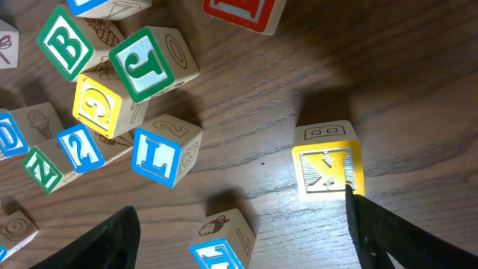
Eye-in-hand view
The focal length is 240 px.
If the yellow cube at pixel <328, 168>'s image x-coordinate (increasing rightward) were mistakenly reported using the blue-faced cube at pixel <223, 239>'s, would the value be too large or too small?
too small
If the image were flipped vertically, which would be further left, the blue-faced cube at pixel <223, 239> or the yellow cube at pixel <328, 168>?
the blue-faced cube
